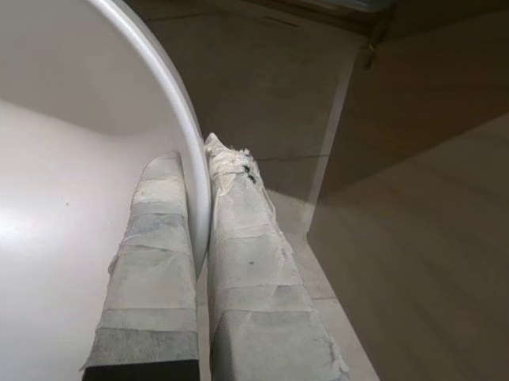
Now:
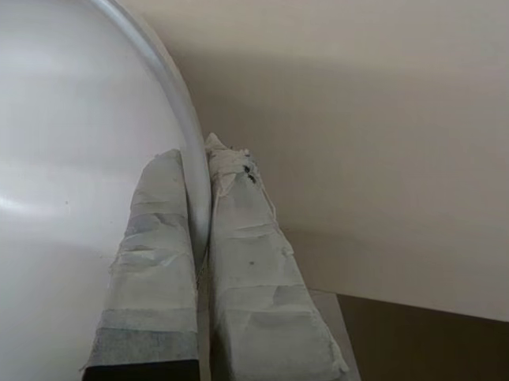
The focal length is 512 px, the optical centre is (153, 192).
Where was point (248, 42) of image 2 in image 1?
out of view
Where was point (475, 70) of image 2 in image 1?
out of view
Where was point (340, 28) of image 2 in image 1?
out of view
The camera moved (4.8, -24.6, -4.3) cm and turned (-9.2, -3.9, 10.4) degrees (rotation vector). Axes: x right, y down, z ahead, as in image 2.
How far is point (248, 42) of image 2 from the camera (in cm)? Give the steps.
In image 1: out of view, so can't triangulate
Depth ≈ 17.8 cm
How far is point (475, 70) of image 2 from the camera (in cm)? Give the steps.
In image 1: out of view, so can't triangulate
Depth ≈ 17.0 cm
